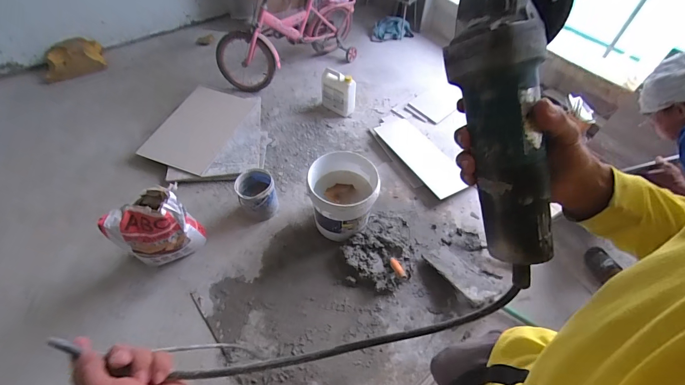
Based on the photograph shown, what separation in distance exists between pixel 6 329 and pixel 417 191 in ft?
5.91

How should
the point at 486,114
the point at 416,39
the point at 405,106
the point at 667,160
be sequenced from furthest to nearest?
the point at 416,39 > the point at 405,106 > the point at 667,160 > the point at 486,114

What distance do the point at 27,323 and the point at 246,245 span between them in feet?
2.85

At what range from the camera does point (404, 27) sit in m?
2.34

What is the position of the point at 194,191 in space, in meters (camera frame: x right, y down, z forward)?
(-0.734, -0.007, 1.642)

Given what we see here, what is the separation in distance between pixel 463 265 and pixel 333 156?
2.325 ft

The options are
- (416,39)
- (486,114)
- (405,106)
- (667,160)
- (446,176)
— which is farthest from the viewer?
(416,39)

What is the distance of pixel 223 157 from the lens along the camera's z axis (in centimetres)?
169.1

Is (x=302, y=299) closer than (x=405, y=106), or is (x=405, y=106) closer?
(x=302, y=299)

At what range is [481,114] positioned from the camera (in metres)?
0.29

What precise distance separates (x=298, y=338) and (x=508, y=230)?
1121 millimetres

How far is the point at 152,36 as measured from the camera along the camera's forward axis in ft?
7.85

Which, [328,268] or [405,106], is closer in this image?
[328,268]

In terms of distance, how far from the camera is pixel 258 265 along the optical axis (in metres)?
1.42

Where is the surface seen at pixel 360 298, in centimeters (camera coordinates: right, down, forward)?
(7.2, 43.0, 133.5)

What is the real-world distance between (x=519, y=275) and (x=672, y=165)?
1180mm

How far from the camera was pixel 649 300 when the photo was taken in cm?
23.9

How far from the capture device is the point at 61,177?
5.584ft

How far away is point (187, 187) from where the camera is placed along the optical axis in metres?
1.64

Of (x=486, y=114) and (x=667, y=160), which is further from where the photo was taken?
(x=667, y=160)

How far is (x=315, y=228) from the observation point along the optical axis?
148.5 cm

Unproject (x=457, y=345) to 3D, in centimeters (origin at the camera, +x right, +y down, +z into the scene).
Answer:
(42.8, 56.7, 122.8)

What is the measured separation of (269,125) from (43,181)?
1162mm
